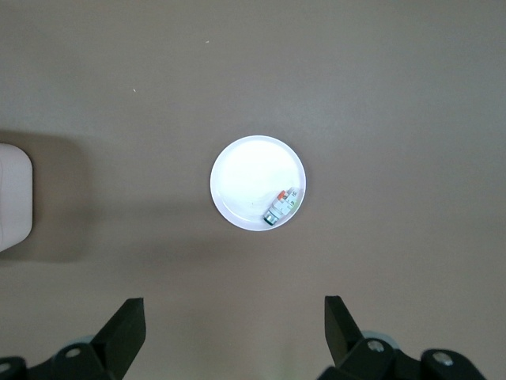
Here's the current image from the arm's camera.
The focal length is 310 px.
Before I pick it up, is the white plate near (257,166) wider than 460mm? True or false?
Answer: false
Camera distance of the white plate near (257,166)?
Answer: Roughly 0.602m from the viewpoint.
